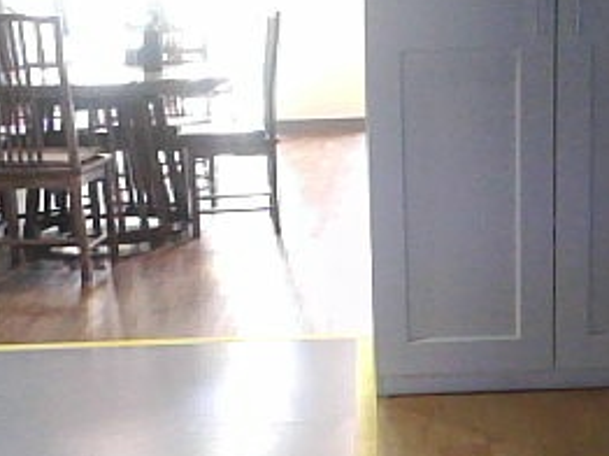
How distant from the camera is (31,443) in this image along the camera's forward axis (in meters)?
2.746

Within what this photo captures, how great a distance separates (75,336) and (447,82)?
1.601 metres

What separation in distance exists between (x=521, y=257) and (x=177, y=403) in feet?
3.124

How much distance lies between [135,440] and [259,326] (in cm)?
75.3

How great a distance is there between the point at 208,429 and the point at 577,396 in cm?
85.8

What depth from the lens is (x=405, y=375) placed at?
255.0 centimetres

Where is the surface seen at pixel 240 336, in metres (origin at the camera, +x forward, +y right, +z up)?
(3.303, -0.185, -0.311)

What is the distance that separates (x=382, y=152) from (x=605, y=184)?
19.13 inches

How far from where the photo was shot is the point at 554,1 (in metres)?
2.328

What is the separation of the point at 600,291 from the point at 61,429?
1.323 meters

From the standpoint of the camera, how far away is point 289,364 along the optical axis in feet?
9.965

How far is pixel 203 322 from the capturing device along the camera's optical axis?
136.50 inches

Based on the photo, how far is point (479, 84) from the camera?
2385 mm

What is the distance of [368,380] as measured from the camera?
2827mm

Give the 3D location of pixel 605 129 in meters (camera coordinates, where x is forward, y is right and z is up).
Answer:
(2.389, 0.636, 0.211)

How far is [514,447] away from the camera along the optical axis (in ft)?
7.383

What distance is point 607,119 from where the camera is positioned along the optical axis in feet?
7.816

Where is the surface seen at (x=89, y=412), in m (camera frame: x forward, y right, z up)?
(2.878, -0.531, -0.459)
